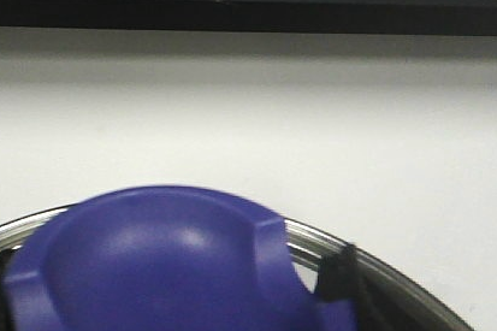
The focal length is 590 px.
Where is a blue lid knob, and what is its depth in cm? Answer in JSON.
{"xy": [175, 294], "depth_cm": 11.5}
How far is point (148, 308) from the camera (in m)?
0.112
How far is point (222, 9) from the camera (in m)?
0.310
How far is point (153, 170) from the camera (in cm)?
40.0
